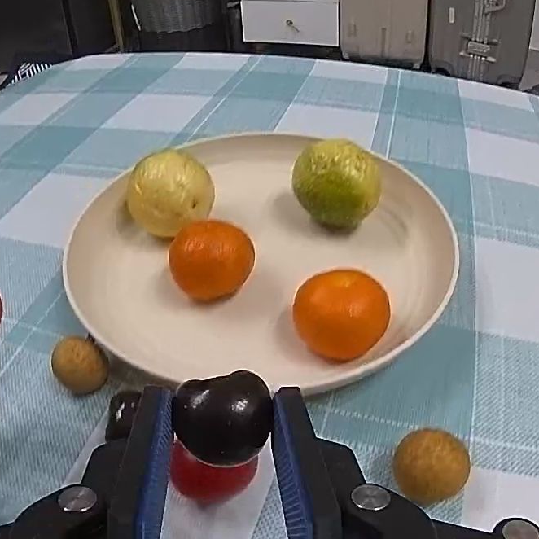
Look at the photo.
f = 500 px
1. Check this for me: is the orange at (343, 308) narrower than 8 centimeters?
Yes
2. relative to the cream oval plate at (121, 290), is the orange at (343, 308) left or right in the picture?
Right
